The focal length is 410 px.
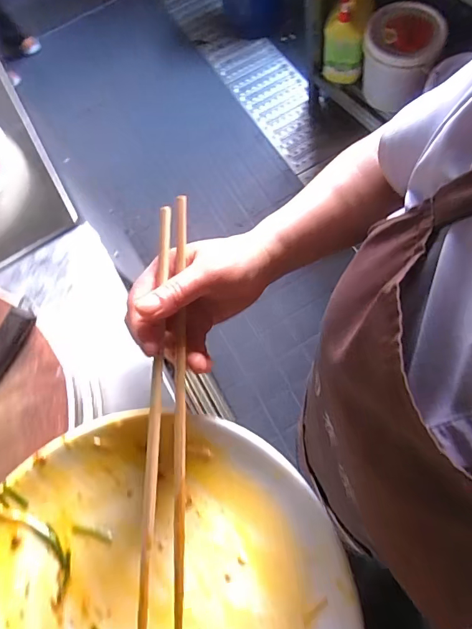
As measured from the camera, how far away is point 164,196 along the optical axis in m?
1.683

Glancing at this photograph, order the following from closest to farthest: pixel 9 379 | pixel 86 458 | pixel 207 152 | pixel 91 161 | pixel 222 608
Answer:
pixel 222 608 → pixel 86 458 → pixel 9 379 → pixel 207 152 → pixel 91 161

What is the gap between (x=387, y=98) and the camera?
140.7cm

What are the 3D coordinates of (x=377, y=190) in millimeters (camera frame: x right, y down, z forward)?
(133, -118, 374)

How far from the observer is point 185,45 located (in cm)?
206.1

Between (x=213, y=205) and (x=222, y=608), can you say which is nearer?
(x=222, y=608)

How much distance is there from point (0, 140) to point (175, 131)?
4.317ft

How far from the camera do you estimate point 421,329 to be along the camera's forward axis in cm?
22.4

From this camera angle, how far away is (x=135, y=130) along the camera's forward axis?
2126 mm

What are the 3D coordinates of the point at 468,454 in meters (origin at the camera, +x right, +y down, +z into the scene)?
(0.114, 0.068, 0.203)

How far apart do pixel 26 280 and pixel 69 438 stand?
1.435ft

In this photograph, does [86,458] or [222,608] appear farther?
[86,458]

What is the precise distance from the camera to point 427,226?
9.04 inches

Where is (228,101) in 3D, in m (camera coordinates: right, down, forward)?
(-0.037, -1.053, 1.963)

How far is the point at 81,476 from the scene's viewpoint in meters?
0.350

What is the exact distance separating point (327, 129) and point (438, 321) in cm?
171.7

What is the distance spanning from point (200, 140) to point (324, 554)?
1935mm

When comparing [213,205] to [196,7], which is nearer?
[213,205]

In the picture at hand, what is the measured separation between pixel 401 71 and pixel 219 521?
1.421m

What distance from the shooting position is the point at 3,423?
1.765 ft

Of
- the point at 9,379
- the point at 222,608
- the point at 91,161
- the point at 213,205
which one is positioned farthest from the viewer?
the point at 91,161

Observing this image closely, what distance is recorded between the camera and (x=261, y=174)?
1725 millimetres

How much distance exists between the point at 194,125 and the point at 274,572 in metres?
2.009
